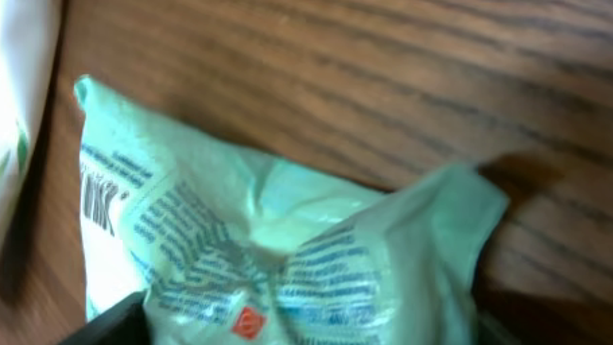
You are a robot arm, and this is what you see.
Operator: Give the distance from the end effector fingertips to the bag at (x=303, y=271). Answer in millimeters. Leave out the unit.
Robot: 19
